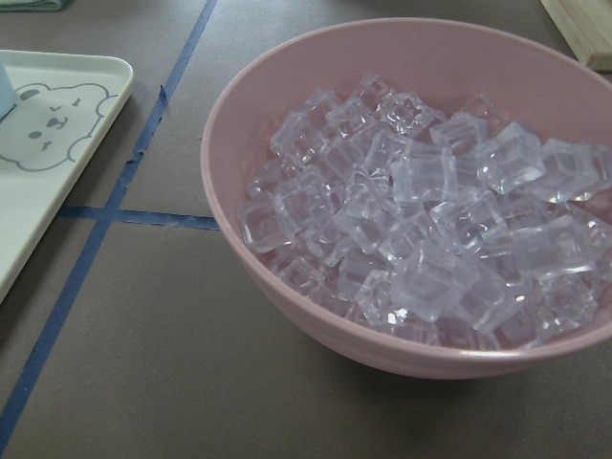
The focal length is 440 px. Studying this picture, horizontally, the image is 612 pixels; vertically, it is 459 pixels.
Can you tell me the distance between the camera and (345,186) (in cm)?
22.5

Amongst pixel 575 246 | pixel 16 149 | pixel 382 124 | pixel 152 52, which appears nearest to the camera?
pixel 575 246

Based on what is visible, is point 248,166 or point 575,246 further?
point 248,166

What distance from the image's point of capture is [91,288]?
0.259 metres

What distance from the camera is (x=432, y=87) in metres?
0.264

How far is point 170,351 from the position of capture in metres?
0.235

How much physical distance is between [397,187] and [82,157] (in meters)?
0.218

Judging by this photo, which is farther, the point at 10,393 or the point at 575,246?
the point at 10,393

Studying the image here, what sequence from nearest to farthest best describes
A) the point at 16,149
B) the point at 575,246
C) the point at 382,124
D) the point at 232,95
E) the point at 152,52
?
the point at 575,246
the point at 232,95
the point at 382,124
the point at 16,149
the point at 152,52

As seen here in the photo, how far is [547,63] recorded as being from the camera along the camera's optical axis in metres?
0.234

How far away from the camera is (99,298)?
0.836ft

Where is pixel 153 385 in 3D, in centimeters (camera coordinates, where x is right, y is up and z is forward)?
(-7.7, -7.8, 22.4)

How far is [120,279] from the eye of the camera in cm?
26.2

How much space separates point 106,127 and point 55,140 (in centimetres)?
4.2

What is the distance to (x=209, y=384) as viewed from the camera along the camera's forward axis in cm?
22.4

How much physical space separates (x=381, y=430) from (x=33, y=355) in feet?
0.601

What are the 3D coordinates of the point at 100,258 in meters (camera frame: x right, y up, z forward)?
(-0.125, -0.016, 0.271)

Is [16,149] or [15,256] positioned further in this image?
[16,149]

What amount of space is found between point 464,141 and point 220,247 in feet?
0.503

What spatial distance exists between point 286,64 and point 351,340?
15.7 cm

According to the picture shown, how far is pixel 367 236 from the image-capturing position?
0.208m

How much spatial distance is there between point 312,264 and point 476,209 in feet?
0.260

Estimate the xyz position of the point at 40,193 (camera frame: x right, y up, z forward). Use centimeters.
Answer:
(-18.0, 2.6, 30.0)
